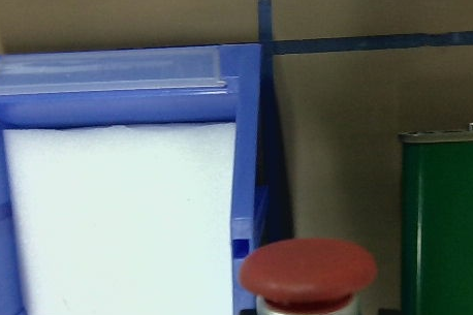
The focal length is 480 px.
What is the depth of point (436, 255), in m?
0.31
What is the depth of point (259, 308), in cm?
14.1
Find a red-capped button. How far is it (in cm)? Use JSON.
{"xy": [298, 274], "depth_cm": 14.3}
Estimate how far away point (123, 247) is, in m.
0.35
